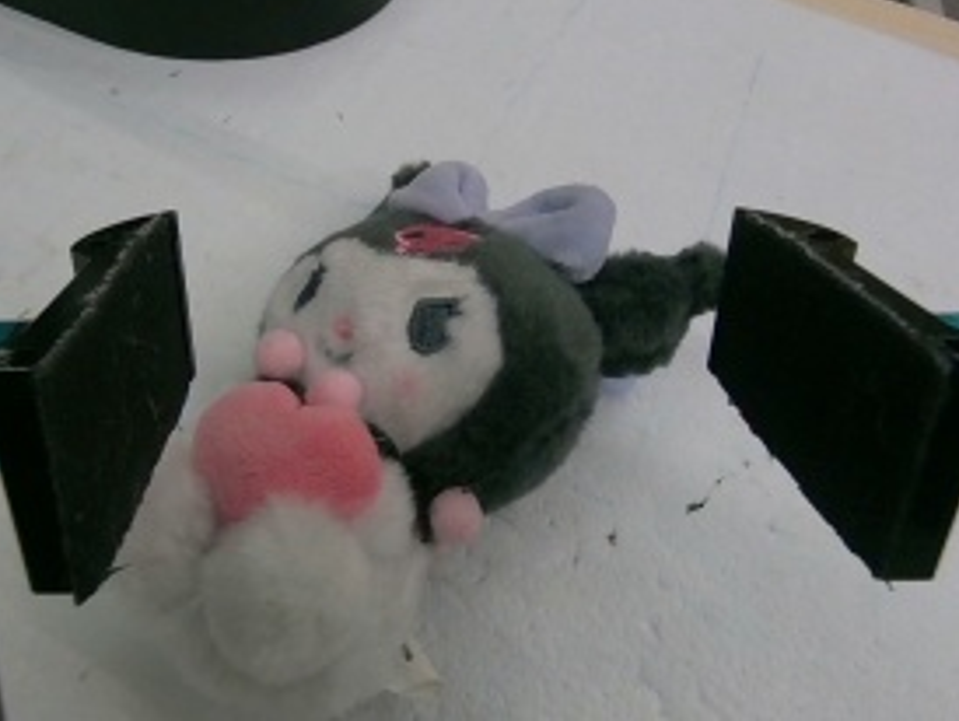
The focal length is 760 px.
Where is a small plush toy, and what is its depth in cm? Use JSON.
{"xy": [456, 320], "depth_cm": 13.2}
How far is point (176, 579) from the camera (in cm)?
11.8
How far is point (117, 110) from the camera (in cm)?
23.5
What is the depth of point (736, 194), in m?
0.238
